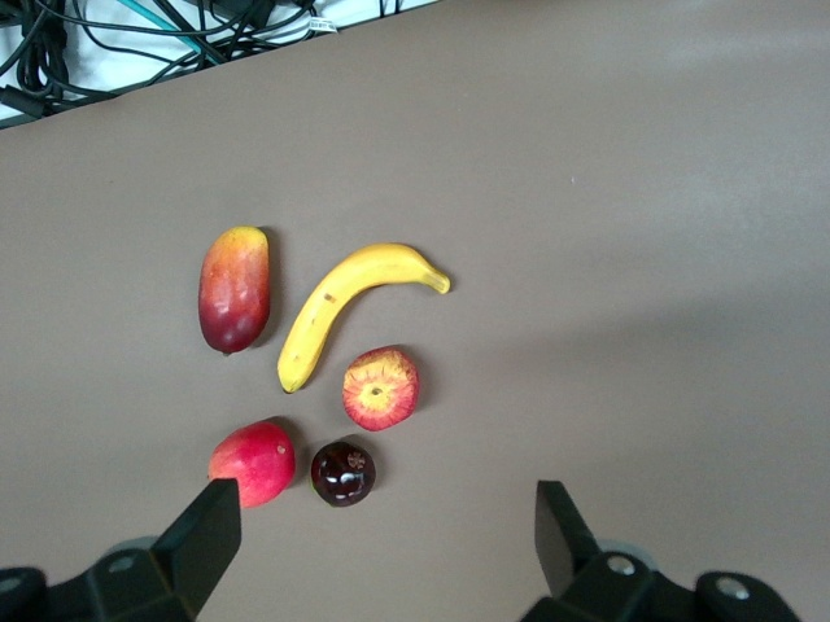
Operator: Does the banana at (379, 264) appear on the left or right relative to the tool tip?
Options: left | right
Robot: left
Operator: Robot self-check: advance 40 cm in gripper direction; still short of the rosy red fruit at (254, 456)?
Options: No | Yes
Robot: No
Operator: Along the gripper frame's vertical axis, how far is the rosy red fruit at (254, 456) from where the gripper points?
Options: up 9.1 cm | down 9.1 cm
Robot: down 9.1 cm
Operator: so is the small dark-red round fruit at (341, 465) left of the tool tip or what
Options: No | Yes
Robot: Yes
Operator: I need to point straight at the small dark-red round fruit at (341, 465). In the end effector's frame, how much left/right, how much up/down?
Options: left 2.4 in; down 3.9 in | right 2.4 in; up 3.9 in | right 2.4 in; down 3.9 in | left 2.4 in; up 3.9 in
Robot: left 2.4 in; down 3.9 in
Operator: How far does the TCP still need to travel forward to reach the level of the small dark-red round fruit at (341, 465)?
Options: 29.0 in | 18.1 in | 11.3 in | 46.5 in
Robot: 11.3 in
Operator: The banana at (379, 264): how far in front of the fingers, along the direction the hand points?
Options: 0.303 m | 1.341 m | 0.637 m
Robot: 0.303 m
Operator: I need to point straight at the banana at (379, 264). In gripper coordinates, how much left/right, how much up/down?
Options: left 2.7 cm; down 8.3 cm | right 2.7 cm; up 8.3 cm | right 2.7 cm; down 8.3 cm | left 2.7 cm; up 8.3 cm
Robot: left 2.7 cm; up 8.3 cm
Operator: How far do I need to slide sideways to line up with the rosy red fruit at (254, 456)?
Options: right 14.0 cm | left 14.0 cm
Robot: left 14.0 cm
